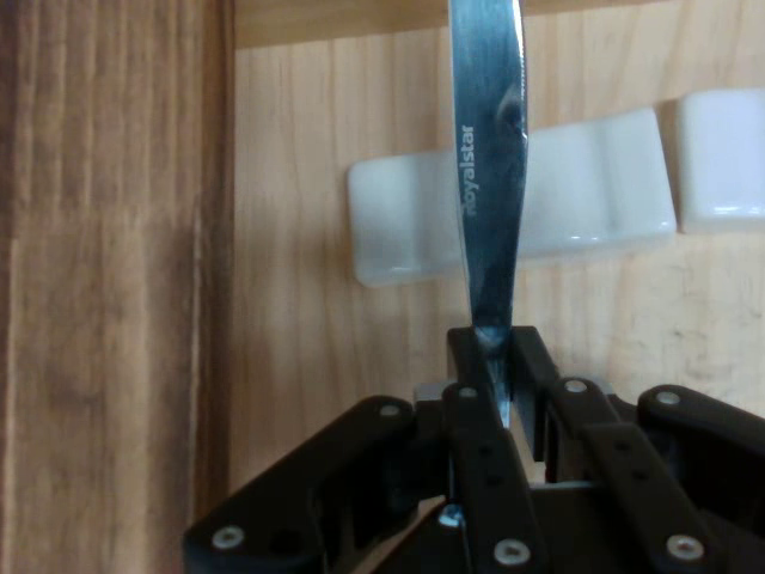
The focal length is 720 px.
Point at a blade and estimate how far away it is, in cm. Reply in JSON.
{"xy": [487, 26], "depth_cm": 17.0}
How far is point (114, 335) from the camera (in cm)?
16.6
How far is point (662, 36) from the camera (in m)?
0.245
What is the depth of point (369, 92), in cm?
26.6
